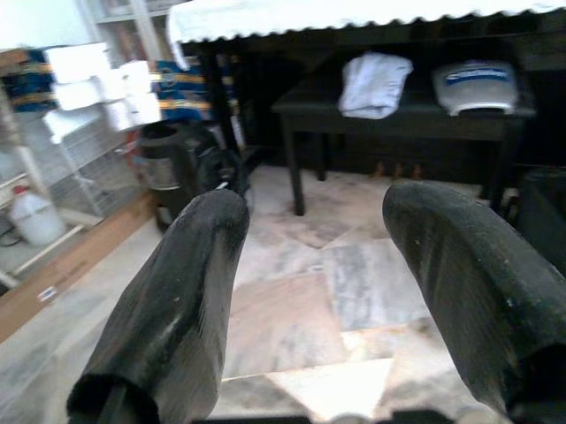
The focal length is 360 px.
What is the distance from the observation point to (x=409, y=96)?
3.144ft

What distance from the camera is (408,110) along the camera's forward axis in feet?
3.043

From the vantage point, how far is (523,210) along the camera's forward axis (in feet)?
2.903

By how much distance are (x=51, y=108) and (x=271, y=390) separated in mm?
1118

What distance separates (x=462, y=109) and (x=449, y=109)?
3.0 centimetres

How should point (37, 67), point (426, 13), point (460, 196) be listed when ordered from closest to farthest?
1. point (460, 196)
2. point (426, 13)
3. point (37, 67)

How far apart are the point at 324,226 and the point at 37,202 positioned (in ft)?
3.509

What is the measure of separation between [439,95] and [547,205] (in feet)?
1.230

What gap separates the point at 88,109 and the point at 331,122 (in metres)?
0.859

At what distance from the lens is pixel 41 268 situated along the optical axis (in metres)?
1.148

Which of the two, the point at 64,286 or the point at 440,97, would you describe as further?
the point at 64,286

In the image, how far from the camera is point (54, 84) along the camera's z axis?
1116 mm

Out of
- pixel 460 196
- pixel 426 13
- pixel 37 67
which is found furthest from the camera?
pixel 37 67

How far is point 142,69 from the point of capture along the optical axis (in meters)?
1.109

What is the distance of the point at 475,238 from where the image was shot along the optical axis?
0.214 ft

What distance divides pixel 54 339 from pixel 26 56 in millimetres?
847

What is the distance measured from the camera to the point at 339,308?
99.3cm

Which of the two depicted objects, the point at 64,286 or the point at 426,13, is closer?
the point at 426,13

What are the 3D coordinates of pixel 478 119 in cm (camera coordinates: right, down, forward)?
(47.1, -21.3, 86.9)

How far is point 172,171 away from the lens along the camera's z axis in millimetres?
1157

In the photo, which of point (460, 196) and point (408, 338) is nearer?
point (460, 196)

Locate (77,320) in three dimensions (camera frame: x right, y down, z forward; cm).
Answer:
(-62.7, 34.2, 108.0)

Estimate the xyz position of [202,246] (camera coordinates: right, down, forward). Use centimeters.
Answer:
(-1.6, 0.8, 6.9)
